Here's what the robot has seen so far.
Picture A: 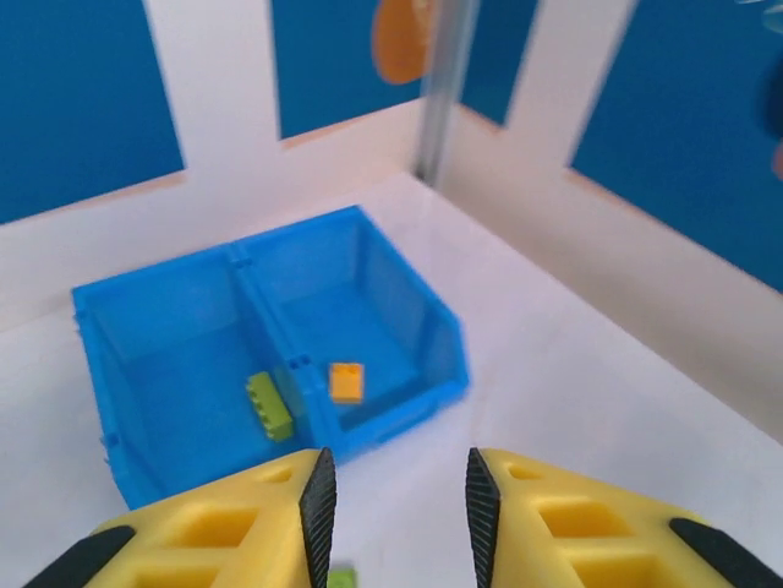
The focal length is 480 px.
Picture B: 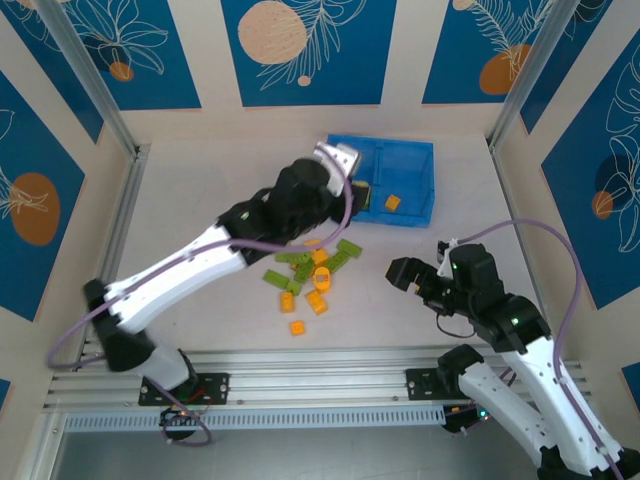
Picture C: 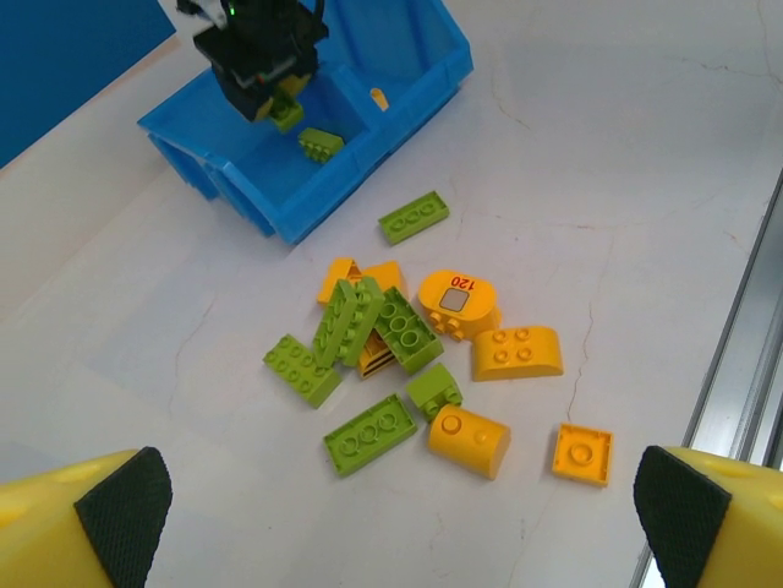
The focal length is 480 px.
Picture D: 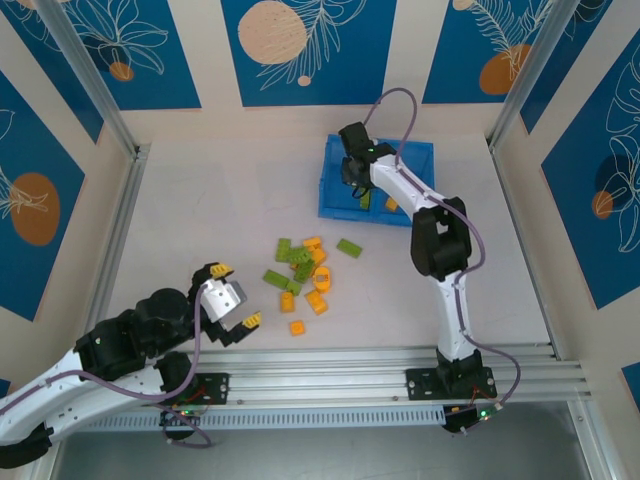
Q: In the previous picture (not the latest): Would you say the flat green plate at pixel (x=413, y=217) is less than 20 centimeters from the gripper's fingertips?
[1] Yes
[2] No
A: [2] No
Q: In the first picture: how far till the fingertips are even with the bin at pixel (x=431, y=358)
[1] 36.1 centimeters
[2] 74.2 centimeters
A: [1] 36.1 centimeters
